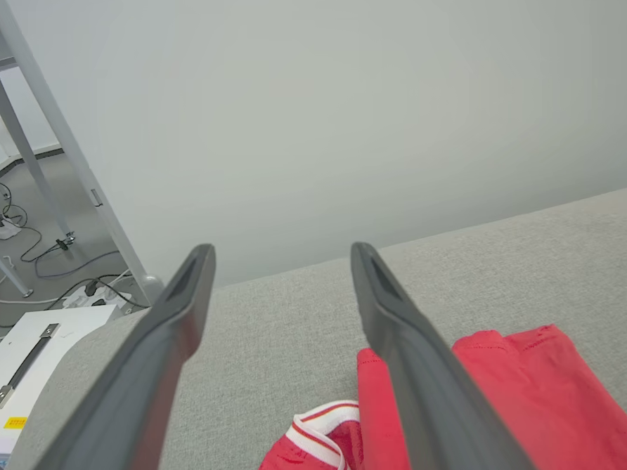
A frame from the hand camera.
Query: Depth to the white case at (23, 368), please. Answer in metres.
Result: 0.606 metres.
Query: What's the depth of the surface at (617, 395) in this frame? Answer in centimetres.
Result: Somewhere near 28.0 centimetres.
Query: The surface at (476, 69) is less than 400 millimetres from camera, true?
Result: nope
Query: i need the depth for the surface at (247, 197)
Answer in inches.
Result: Roughly 24.4 inches.
